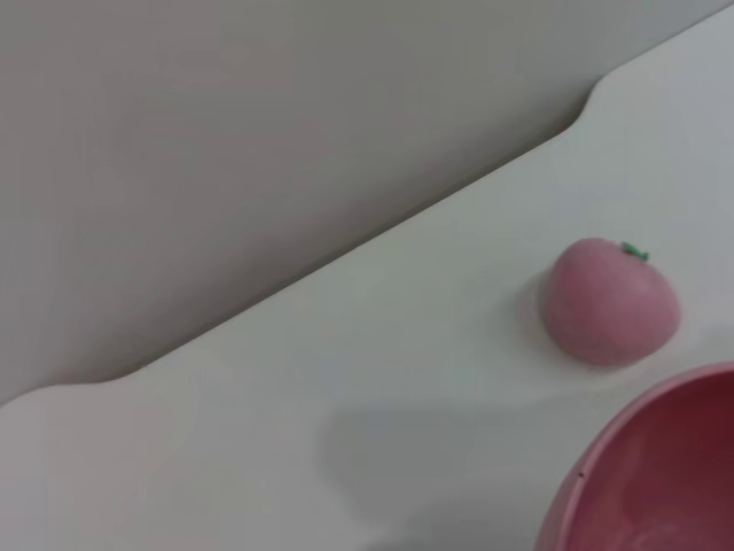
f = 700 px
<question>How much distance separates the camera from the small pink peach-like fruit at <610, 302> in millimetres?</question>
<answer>Approximately 327 millimetres</answer>
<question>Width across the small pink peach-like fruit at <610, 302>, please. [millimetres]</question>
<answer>Approximately 62 millimetres</answer>
